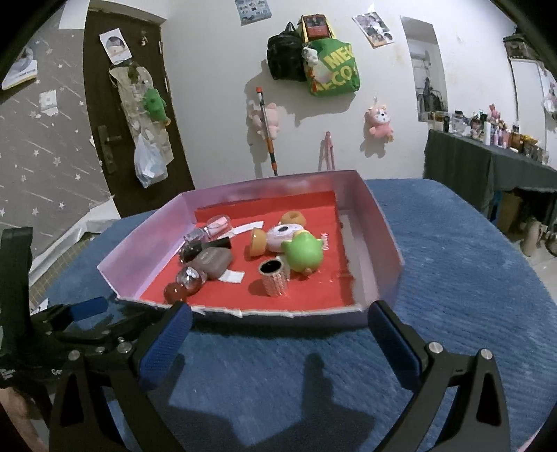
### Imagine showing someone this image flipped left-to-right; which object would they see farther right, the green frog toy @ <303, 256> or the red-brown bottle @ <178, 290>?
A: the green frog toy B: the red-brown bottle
B

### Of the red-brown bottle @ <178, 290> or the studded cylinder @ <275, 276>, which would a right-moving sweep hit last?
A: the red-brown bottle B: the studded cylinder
B

